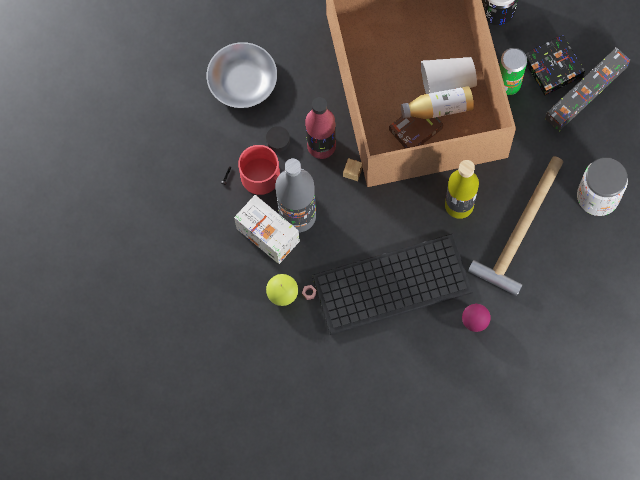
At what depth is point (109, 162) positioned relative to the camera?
3.413m

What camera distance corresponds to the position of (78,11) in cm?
351.6

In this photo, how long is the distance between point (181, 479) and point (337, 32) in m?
0.950

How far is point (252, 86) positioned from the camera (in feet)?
11.329

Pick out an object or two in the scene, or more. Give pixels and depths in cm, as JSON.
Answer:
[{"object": "bottle", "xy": [296, 196], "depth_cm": 316.6}, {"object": "can", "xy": [513, 69], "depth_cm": 331.3}]

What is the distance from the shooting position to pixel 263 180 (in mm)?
3314

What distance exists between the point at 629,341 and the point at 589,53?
629mm

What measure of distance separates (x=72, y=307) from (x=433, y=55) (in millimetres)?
925

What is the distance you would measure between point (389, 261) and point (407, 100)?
0.359 m

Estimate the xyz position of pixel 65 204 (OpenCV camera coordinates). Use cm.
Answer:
(-52.8, -7.4, 338.8)

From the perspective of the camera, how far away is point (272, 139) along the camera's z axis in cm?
339.7

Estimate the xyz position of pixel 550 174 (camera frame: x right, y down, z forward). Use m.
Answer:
(0.474, -0.135, 3.360)

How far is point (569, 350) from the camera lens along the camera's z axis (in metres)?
3.277

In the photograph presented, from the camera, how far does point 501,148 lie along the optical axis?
333.4 cm

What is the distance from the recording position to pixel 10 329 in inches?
130.39
